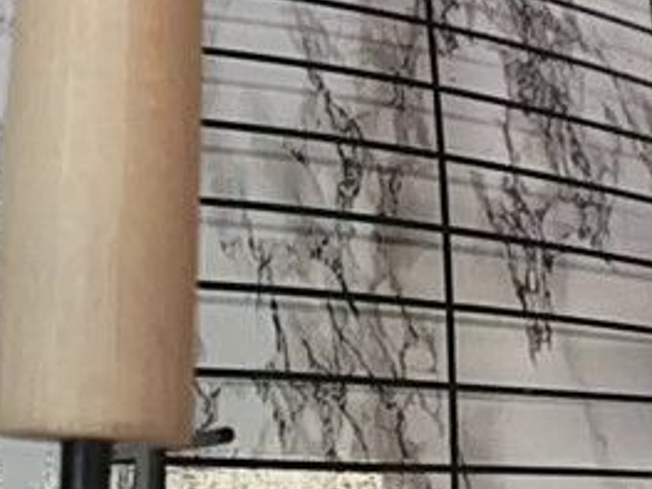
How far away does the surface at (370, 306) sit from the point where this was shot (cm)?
29.6
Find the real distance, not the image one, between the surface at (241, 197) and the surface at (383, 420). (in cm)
8.9
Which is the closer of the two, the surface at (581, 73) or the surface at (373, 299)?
surface at (373, 299)
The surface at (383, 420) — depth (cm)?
28.7
